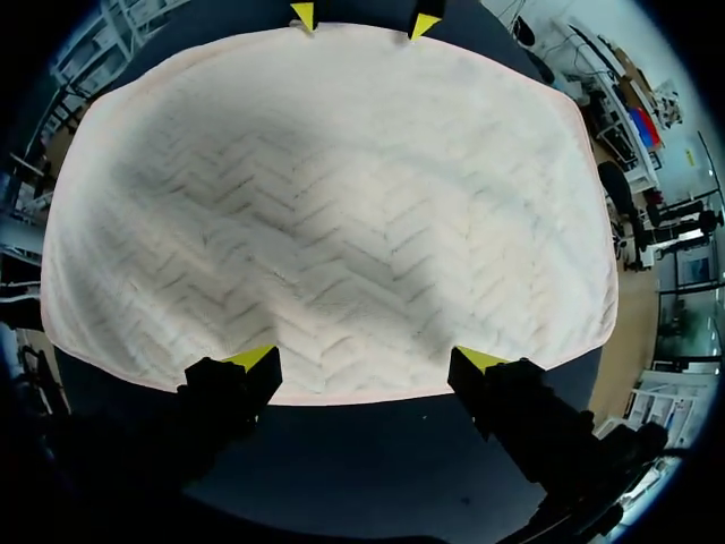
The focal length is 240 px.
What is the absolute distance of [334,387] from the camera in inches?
4.79

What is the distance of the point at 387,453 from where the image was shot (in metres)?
0.125

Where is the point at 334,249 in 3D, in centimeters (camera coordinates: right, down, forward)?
(-1.8, -1.1, 12.8)

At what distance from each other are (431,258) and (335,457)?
5.60 inches

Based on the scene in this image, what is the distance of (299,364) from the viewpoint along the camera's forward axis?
120mm

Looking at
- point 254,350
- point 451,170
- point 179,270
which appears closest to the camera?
point 254,350

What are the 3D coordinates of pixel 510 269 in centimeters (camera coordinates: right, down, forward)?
(9.7, 0.0, 14.2)

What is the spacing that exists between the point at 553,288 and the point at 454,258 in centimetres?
9.9

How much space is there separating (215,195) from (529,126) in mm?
276

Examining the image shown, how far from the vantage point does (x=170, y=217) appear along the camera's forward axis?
0.378 ft

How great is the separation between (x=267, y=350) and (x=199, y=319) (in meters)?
0.061

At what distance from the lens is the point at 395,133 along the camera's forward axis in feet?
0.465

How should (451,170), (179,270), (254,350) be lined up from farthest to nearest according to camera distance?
(451,170)
(179,270)
(254,350)

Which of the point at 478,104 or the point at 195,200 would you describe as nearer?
the point at 195,200

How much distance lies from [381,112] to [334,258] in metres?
0.110

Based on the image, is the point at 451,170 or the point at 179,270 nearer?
the point at 179,270

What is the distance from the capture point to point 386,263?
0.131m

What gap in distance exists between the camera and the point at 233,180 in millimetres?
125

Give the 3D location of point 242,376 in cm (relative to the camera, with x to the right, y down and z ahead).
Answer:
(-4.3, 3.7, 6.8)

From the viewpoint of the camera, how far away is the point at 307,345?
121mm

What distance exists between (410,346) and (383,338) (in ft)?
0.055

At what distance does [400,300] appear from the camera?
13.0cm

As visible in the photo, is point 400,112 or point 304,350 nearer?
point 304,350
